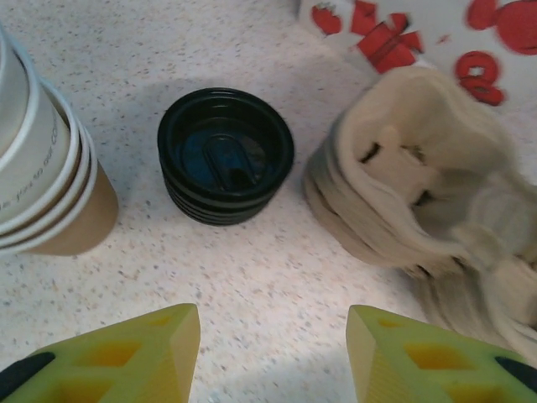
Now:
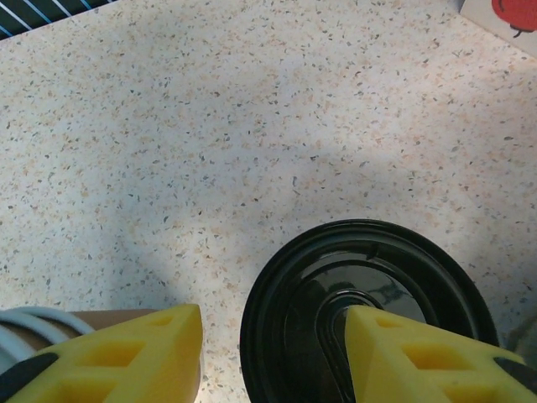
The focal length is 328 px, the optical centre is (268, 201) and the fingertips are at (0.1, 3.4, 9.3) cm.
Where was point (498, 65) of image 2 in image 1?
[317, 51]
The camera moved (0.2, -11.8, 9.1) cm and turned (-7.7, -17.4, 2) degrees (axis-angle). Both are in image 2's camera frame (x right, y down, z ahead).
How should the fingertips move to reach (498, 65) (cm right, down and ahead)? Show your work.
Same point in image 1: (317, 51)
Lens distortion: small
Corrected for the turn = (317, 51) rotated by (7.7, 17.4, -2) degrees = (429, -30)
Disparity in y = -30 − 65 = -95 px
Pixels from centre = -30 − 201 = -231 px
Depth = (focal length × move down − pixels from centre × move ahead) ÷ disparity = (328 × (-11.8) − (-231) × 9.1) ÷ (-95) = (-3870.4 − (-2102.1)) ÷ (-95) = -1768.3 ÷ (-95) = 18.6 cm
Right of the camera ≈ 13.3 cm
Down from the camera ≈ -7.8 cm
From the fingertips = (right, down, depth) − fingertips = (13.3, -7.8, 18.6) − (0.1, 3.4, 9.3) = (13.2, -11.2, 9.3) cm
Is that point where the fingertips would close? no
